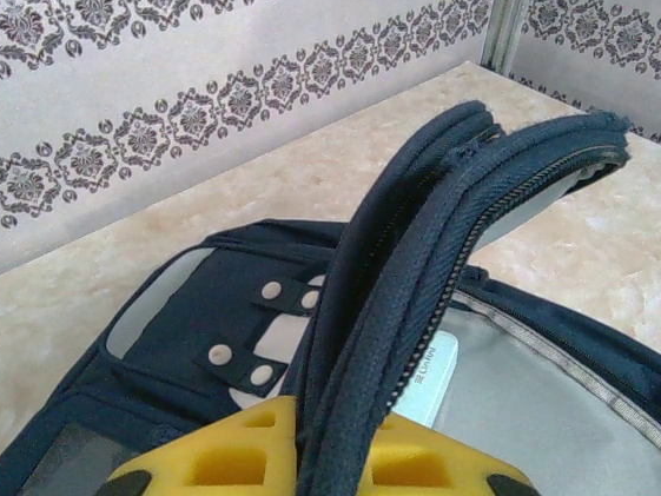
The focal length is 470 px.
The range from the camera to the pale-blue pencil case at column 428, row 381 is 29cm.
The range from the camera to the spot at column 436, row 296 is 7cm.
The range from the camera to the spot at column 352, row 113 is 65cm.
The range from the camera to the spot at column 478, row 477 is 6cm.
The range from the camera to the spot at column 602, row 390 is 27cm.
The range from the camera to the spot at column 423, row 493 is 6cm.
